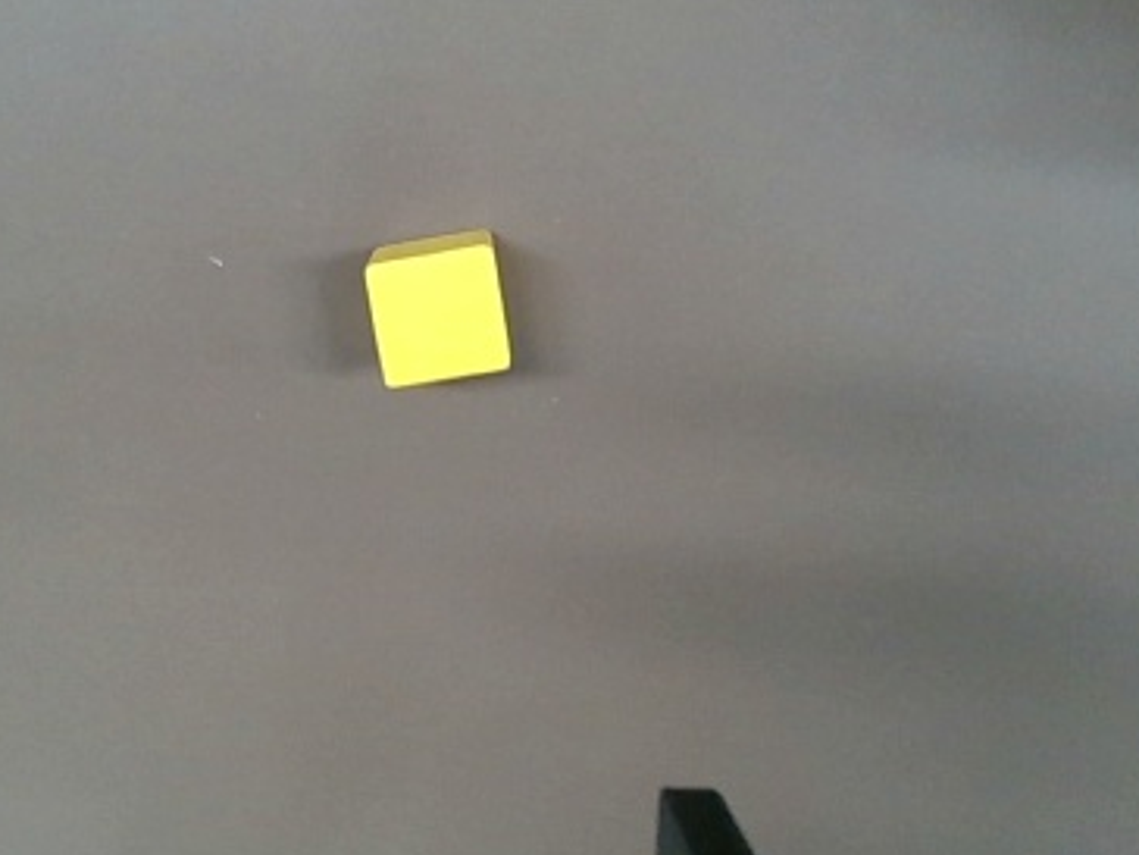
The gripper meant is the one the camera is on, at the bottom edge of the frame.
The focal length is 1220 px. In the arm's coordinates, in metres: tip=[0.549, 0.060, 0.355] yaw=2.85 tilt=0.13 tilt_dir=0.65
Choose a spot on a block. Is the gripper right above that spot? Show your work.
Block: pixel (436, 292)
Going straight down, the gripper lands at: (415, 359)
Offset right in the image ~ 0.009 m
Offset up in the image ~ 0.026 m
Image right, in the arm's axes = (cos(yaw), sin(yaw)) = (cos(2.85), sin(2.85)) = (-0.958, 0.287)
Image up, in the arm's axes = (-sin(yaw), cos(yaw)) = (-0.287, -0.958)
Move = offset right * image right + offset up * image up = 0.009 * (-0.958, 0.287) + 0.026 * (-0.287, -0.958) = (-0.016, -0.022) m
New position = tip + move = (0.549, 0.060) + (-0.016, -0.022) = (0.533, 0.038) m
Distance to move = sqrt((-0.016)**2 + (-0.022)**2) = 0.027 m
Lined up (within 0.02 m)? 0.027 >= 0.02, so no
